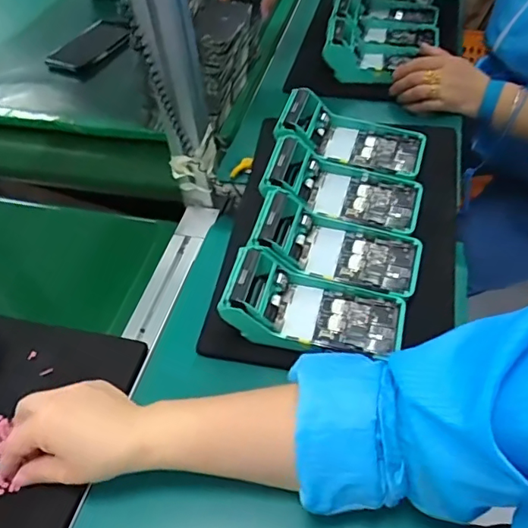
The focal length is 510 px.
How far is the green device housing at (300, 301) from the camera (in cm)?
50.3
